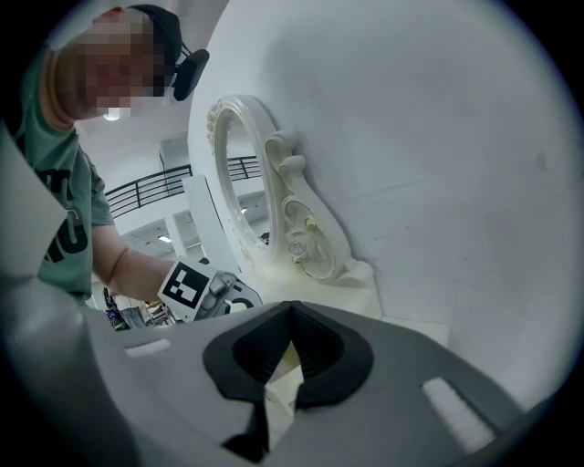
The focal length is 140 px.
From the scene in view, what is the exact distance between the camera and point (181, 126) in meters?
2.795

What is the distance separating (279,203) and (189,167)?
4.222 m

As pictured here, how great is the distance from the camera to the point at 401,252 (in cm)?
17.9

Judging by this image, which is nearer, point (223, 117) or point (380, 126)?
point (380, 126)

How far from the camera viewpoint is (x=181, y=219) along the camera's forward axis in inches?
115.31

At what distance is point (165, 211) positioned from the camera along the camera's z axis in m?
2.509

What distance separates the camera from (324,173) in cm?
23.4

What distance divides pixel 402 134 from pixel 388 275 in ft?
0.693

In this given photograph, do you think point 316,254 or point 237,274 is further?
point 237,274

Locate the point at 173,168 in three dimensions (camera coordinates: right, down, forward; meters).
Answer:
(-3.115, -1.687, 2.761)

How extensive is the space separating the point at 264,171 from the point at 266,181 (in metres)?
0.021

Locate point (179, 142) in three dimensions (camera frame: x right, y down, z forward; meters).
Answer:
(-3.326, -2.637, 2.937)

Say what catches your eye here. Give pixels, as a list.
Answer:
- ornate cream mirror [246, 183]

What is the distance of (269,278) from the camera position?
20.42 inches

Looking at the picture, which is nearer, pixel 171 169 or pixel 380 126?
pixel 380 126

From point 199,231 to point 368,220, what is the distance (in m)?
1.427

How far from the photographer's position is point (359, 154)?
7.00 inches

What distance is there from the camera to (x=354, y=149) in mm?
180
